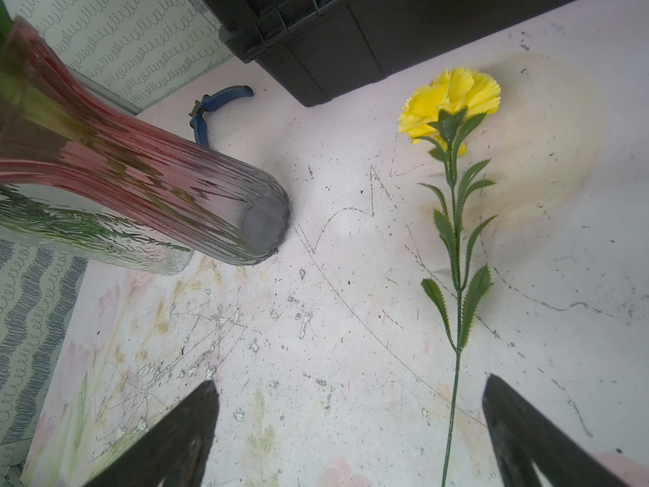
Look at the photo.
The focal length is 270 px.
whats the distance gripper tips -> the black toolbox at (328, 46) Straight-line range from the fingertips to the black toolbox at (328, 46): 268 mm.
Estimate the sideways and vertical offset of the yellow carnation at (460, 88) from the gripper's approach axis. The in-plane displacement from the gripper axis to the yellow carnation at (460, 88) amounts to 77 mm to the right and 90 mm up.
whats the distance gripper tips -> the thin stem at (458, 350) Straight-line range from the fingertips to the thin stem at (458, 350): 103 mm.
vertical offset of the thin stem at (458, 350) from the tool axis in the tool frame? The gripper's vertical error to the thin stem at (458, 350), expressed in its own frame, is 47 mm down.
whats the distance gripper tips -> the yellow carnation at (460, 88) Straight-line range from the fingertips to the yellow carnation at (460, 88): 191 mm.
